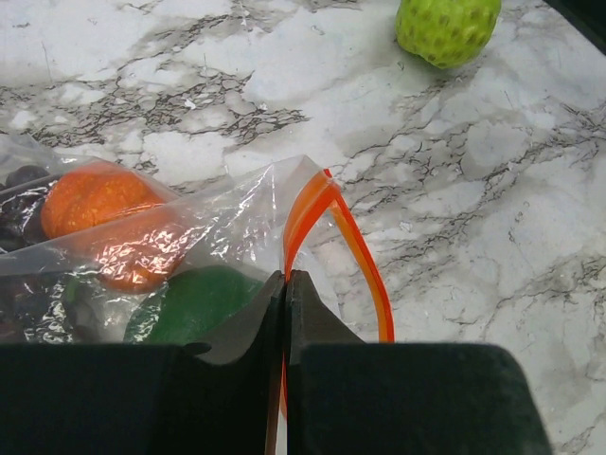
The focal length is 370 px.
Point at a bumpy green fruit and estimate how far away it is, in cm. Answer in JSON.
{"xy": [447, 32], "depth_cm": 27.2}
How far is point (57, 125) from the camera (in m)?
0.26
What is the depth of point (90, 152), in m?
0.26
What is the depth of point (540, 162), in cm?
33.8
